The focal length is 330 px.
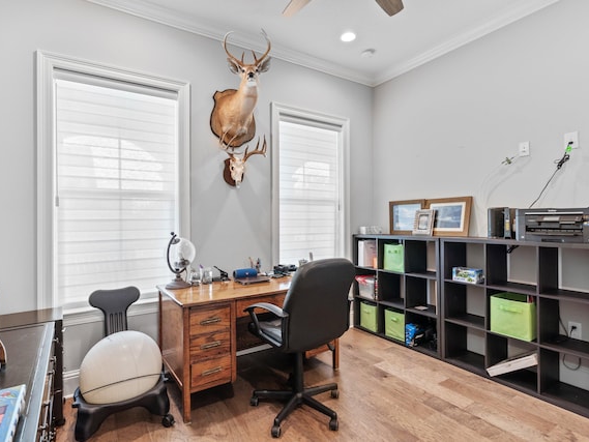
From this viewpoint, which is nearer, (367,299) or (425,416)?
(425,416)

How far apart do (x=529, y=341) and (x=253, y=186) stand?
2466 millimetres

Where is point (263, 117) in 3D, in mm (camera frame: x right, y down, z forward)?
(-298, -985, 3120)

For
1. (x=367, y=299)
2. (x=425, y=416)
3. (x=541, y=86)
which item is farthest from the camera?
(x=367, y=299)

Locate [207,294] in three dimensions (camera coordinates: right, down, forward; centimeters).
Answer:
(-60, 51, 227)

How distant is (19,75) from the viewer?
2.13 m

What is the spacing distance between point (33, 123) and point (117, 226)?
851 millimetres

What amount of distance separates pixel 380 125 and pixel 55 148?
3.21 m

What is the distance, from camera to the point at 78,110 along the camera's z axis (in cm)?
234

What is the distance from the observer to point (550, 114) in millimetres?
2509

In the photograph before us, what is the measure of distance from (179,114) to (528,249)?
300cm

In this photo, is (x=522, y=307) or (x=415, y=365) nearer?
(x=522, y=307)

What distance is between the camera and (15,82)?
6.96 feet

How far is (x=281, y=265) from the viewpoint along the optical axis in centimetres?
310

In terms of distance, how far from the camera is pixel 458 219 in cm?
304

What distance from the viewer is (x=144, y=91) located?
2566 mm

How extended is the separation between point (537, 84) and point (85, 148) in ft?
11.4

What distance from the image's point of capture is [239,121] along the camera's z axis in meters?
2.75

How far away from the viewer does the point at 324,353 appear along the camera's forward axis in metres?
3.03

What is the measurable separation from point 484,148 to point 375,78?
5.31 ft

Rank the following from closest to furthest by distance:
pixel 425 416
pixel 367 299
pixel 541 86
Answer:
1. pixel 425 416
2. pixel 541 86
3. pixel 367 299

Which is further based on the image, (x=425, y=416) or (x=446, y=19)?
(x=446, y=19)

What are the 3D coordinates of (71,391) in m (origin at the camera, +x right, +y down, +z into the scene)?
(-1.58, 1.21, 2.32)
